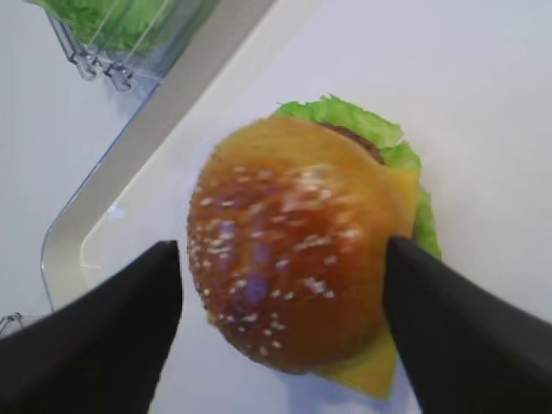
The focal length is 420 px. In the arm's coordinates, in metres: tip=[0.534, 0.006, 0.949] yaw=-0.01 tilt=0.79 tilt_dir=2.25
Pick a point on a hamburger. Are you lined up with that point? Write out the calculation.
Hamburger: at (285, 208)
Where the gripper would land if lowered straight down: (290, 284)
Gap right in the image: about 0.000 m
Gap up in the image: about 0.023 m
Image right, in the arm's axes = (cos(yaw), sin(yaw)) = (cos(-0.01), sin(-0.01)) = (1.000, -0.010)
Image up, in the arm's axes = (-sin(yaw), cos(yaw)) = (0.010, 1.000)
Move = gap right * image right + gap up * image up = 0.000 * (1.000, -0.010) + 0.023 * (0.010, 1.000) = (0.000, 0.023) m
Goal = tip + move = (0.534, 0.006) + (0.000, 0.023) = (0.534, 0.029) m
Length of the move = sqrt(0.000^2 + 0.023^2) = 0.023 m
Lined up (within 0.02 m)? 0.023 >= 0.02, so no
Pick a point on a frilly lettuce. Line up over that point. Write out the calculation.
Frilly lettuce: at (345, 116)
Where the gripper would land if lowered straight down: (290, 284)
Gap right in the image: about -0.001 m
Gap up in the image: about 0.070 m
Image right, in the arm's axes = (cos(yaw), sin(yaw)) = (cos(-0.01), sin(-0.01)) = (1.000, -0.010)
Image up, in the arm's axes = (-sin(yaw), cos(yaw)) = (0.010, 1.000)
Move = gap right * image right + gap up * image up = -0.001 * (1.000, -0.010) + 0.070 * (0.010, 1.000) = (0.000, 0.070) m
Goal = tip + move = (0.534, 0.006) + (0.000, 0.070) = (0.534, 0.076) m
Length of the move = sqrt(0.000^2 + 0.070^2) = 0.070 m
Already lined up (within 0.02 m)? 0.070 >= 0.02, so no
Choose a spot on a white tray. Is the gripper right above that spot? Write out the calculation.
White tray: at (78, 250)
Where the gripper would land if lowered straight down: (290, 284)
Gap right in the image: about -0.243 m
Gap up in the image: about 0.024 m
Image right, in the arm's axes = (cos(yaw), sin(yaw)) = (cos(-0.01), sin(-0.01)) = (1.000, -0.010)
Image up, in the arm's axes = (-sin(yaw), cos(yaw)) = (0.010, 1.000)
Move = gap right * image right + gap up * image up = -0.243 * (1.000, -0.010) + 0.024 * (0.010, 1.000) = (-0.243, 0.026) m
Goal = tip + move = (0.534, 0.006) + (-0.243, 0.026) = (0.291, 0.032) m
Length of the move = sqrt((-0.243)^2 + 0.026^2) = 0.244 m
Lined up (within 0.02 m)? 0.244 >= 0.02, so no
